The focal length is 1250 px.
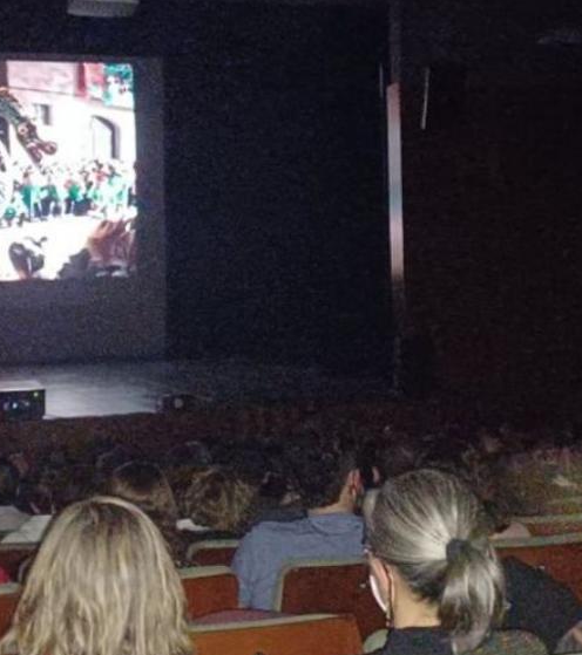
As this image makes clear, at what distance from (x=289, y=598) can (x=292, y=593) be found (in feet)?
0.05

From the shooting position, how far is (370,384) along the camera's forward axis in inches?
433

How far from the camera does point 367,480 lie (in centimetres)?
519

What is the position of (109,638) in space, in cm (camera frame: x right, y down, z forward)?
(-27, 46, 183)

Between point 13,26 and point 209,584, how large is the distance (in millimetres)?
8482

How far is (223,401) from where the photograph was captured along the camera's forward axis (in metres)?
9.71

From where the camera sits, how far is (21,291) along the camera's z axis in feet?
41.4

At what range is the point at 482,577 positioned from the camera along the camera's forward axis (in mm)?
1952

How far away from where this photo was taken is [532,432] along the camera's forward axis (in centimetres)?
710

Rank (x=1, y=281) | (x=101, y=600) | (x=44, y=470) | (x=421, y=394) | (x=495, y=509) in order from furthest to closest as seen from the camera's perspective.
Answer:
(x=1, y=281) → (x=421, y=394) → (x=44, y=470) → (x=495, y=509) → (x=101, y=600)

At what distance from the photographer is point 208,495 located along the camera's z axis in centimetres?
413

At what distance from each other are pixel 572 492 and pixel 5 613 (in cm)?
258

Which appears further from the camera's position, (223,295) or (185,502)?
(223,295)

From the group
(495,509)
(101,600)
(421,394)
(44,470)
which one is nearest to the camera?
(101,600)

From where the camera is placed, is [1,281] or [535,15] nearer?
[535,15]

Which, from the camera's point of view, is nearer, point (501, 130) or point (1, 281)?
point (501, 130)

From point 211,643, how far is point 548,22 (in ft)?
28.4

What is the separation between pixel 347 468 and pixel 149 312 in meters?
9.35

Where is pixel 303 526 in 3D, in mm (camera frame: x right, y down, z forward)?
(35, 564, 3509)

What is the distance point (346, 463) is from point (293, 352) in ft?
29.0

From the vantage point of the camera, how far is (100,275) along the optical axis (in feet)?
40.9

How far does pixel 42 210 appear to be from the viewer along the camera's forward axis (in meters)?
11.7

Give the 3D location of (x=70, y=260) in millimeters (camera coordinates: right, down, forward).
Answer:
(-2121, -642, 12087)
